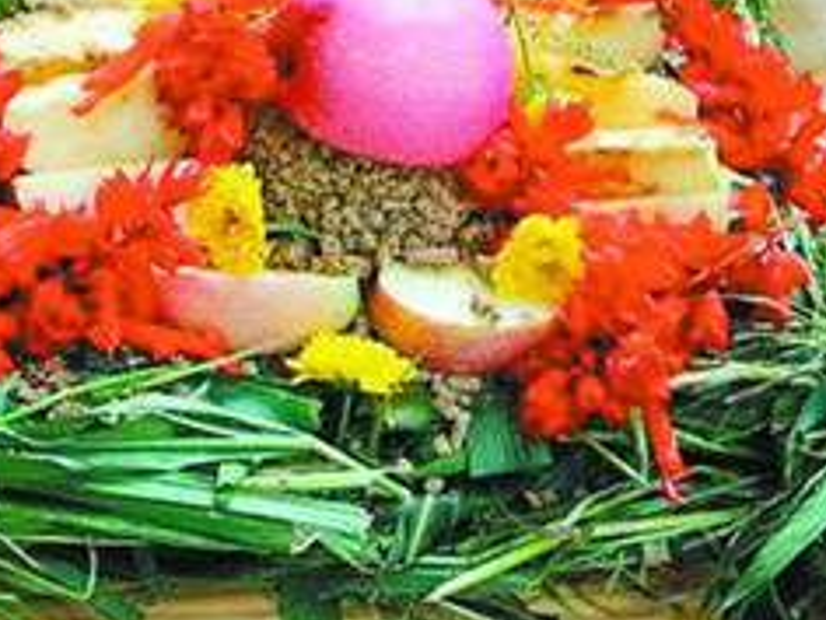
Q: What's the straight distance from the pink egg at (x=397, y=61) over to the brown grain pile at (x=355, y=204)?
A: Approx. 4.0 centimetres.
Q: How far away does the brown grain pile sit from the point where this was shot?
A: Approx. 95.7 centimetres.
